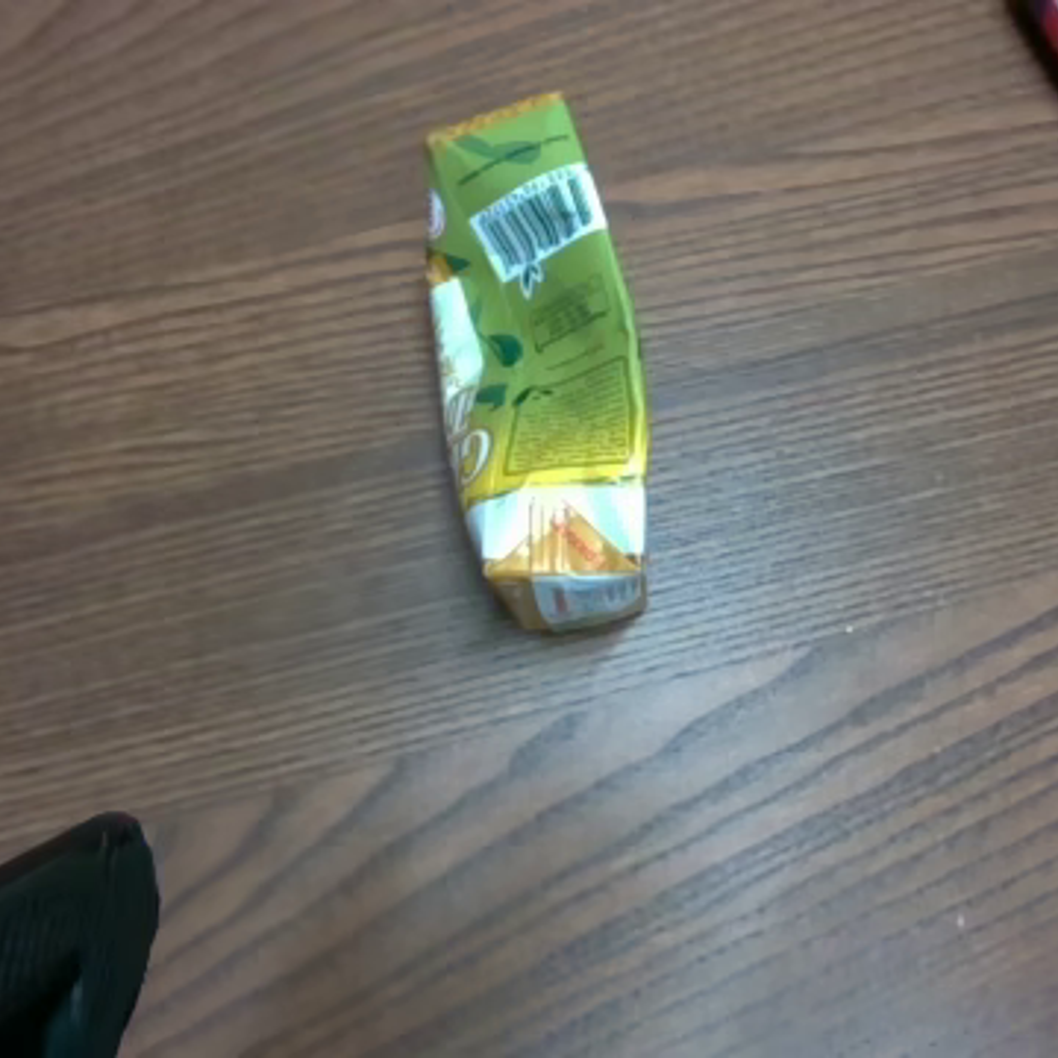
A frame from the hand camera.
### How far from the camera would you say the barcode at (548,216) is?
24.0 centimetres

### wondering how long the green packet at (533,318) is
13.5 centimetres

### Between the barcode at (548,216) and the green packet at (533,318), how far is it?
2.6 centimetres

